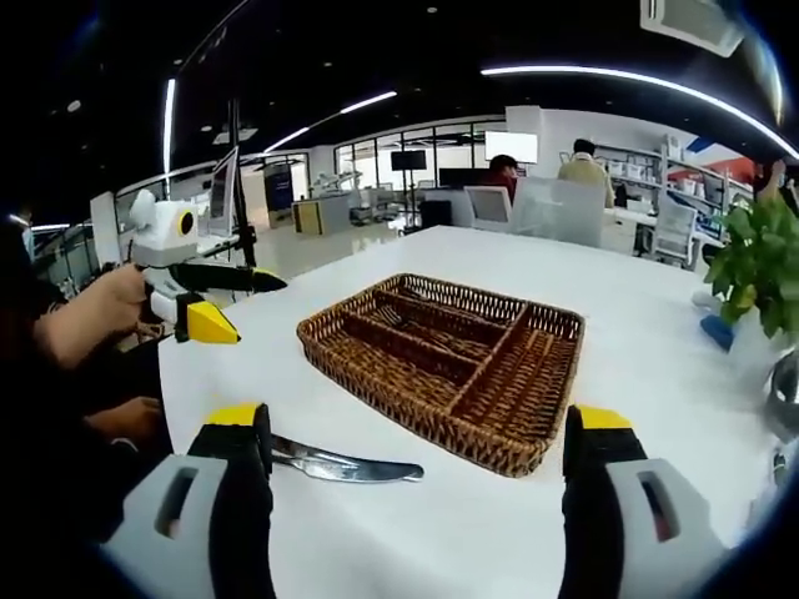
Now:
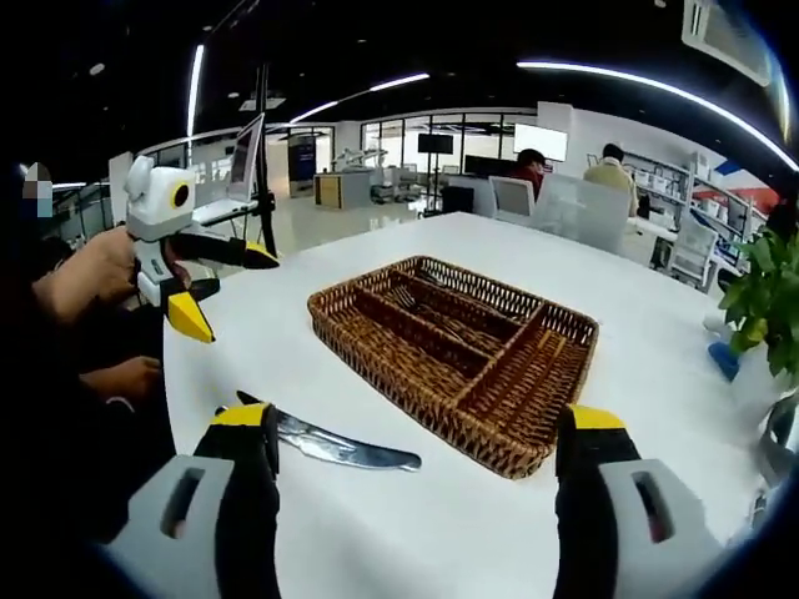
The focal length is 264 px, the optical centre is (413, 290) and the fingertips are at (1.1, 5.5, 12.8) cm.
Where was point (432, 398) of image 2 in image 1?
[425, 409]
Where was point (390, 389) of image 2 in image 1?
[384, 405]
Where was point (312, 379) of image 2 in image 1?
[309, 404]
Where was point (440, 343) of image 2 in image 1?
[428, 356]
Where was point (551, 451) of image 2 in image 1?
[549, 446]
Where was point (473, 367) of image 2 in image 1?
[463, 375]
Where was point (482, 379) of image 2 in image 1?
[472, 385]
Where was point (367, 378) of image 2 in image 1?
[362, 397]
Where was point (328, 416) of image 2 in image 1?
[328, 438]
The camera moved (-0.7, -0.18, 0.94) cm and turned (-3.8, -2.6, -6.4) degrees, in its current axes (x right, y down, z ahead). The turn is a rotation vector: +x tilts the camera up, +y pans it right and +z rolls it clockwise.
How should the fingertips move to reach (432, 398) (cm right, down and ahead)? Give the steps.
In image 1: (425, 409)
Lens distortion: small
Corrected for the turn = (425, 409) rotated by (3.8, 2.6, 6.4) degrees = (424, 390)
Disparity in x = 424 - 432 = -8 px, too small to triangulate
Depth by eye ~ 21.6 cm
Right of the camera ~ 1.6 cm
Down from the camera ~ 9.5 cm
From the fingertips = (right, down, depth) - fingertips = (1.6, 9.5, 21.6) - (1.1, 5.5, 12.8) = (0.5, 4.0, 8.8) cm
Between the fingers? no
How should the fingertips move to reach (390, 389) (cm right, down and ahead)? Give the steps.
In image 1: (384, 405)
Lens distortion: small
Corrected for the turn = (384, 405) rotated by (3.8, 2.6, 6.4) degrees = (385, 381)
Disparity in y = 381 - 389 = -8 px, too small to triangulate
Depth by eye ~ 26.4 cm
Right of the camera ~ -2.5 cm
Down from the camera ~ 10.6 cm
From the fingertips = (right, down, depth) - fingertips = (-2.5, 10.6, 26.4) - (1.1, 5.5, 12.8) = (-3.6, 5.1, 13.6) cm
Between the fingers? no
